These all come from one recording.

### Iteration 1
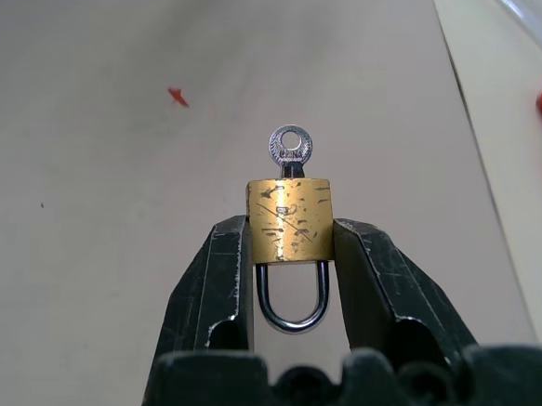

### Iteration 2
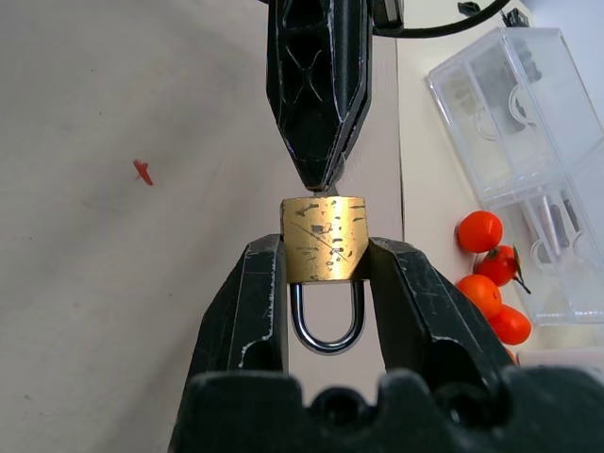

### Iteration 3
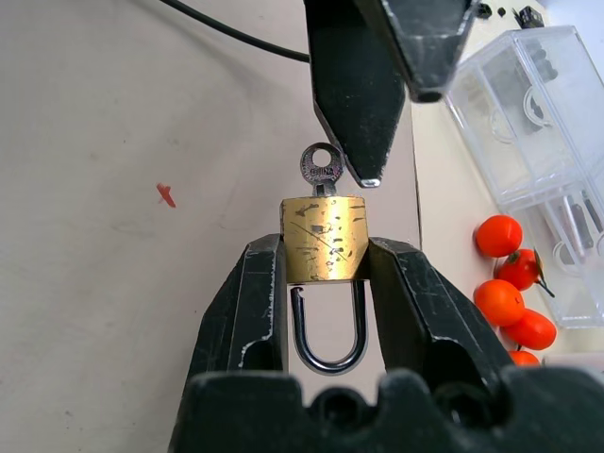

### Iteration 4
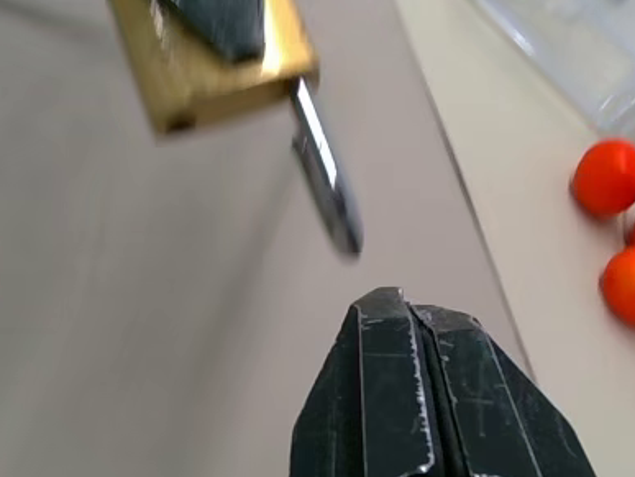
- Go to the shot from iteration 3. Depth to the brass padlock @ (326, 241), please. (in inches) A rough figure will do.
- approx. 4 inches
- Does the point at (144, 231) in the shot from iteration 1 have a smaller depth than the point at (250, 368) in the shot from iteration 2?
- no
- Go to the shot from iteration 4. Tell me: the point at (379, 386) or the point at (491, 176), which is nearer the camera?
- the point at (379, 386)
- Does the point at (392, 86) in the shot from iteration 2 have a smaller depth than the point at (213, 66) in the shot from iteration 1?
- no
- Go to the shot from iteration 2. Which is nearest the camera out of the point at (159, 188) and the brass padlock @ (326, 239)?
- the brass padlock @ (326, 239)
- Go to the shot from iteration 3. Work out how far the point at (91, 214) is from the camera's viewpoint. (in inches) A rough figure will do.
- approx. 7 inches
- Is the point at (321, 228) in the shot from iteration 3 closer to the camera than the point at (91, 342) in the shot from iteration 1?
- yes
